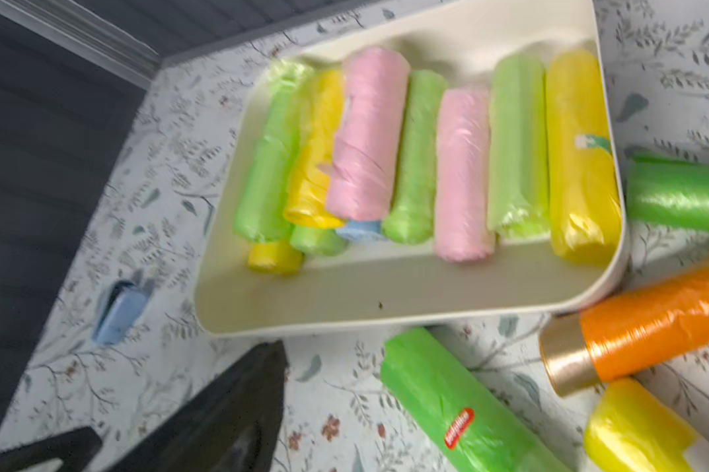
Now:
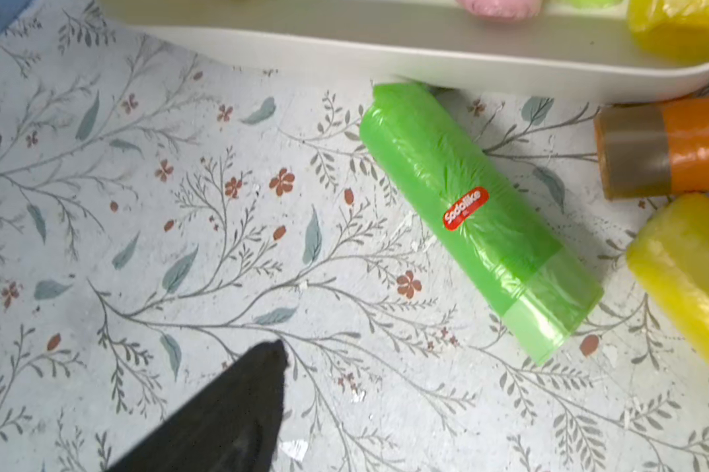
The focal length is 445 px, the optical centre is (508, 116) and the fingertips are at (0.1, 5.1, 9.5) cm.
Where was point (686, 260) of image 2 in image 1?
[618, 440]
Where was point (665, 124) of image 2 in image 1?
[582, 330]
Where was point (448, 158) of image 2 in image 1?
[443, 388]
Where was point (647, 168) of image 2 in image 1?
[577, 368]
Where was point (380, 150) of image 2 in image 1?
[397, 390]
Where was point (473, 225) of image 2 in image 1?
[465, 442]
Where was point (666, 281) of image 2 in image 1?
[611, 460]
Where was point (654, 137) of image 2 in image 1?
[576, 342]
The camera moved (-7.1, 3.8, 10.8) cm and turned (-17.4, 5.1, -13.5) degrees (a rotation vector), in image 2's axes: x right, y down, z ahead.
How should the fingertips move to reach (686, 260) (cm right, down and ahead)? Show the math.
In image 1: (618, 440)
Lens distortion: small
With the camera's turn undone = (618, 440) rotated by (17.4, -5.1, 13.5) degrees = (512, 274)
Parallax in x = 512 − 686 = -174 px
Pixels from centre = 512 − 508 = 4 px
Depth = (focal length × move right − pixels from centre × move ahead) / parallax = (445 × (-7.1) − 4 × 10.8) / (-174) = (-3159.5 − 43.2) / (-174) = -3202.7 / (-174) = 18.4 cm
Right of the camera ≈ 7.4 cm
Down from the camera ≈ 5.6 cm
Offset = (right, down, depth) − fingertips = (7.4, 5.6, 18.4) − (0.1, 5.1, 9.5) = (7.3, 0.5, 8.9) cm
Is that point where the fingertips would close? no
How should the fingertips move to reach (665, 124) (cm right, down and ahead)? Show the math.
In image 1: (582, 330)
Lens distortion: small
With the camera's turn undone = (582, 330) rotated by (17.4, -5.1, 13.5) degrees = (505, 187)
Parallax in x = 505 − 665 = -160 px
Pixels from centre = 505 − 508 = -3 px
Depth = (focal length × move right − pixels from centre × move ahead) / parallax = (445 × (-7.1) − (-3) × 10.8) / (-160) = (-3159.5 − (-32.4)) / (-160) = -3127.1 / (-160) = 19.5 cm
Right of the camera = (x − centre x) × depth / focal length = (665 − 508) × 19.5 / 445 = 6.9 cm
Down from the camera = (y − centre y) × depth / focal length = (124 − 116) × 19.5 / 445 = 0.4 cm
Offset = (right, down, depth) − fingertips = (6.9, 0.4, 19.5) − (0.1, 5.1, 9.5) = (6.8, -4.7, 10.0) cm
Is that point where the fingertips would close? no
